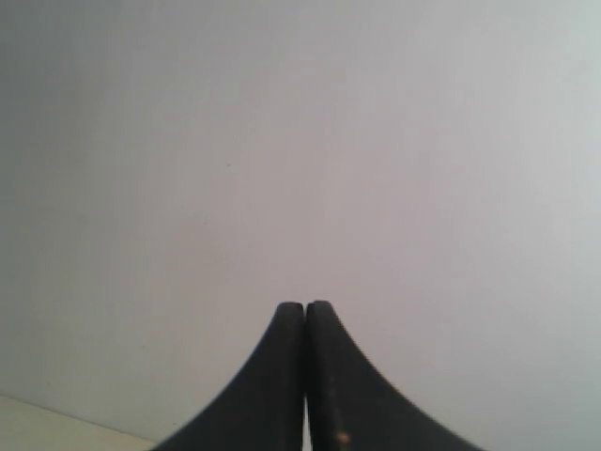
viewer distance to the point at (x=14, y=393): 0.869 m.
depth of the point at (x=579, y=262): 0.762 m.
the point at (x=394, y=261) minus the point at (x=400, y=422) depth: 0.719 m.
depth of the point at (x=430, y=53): 0.725 m.
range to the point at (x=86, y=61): 0.773 m.
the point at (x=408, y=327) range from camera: 0.803 m.
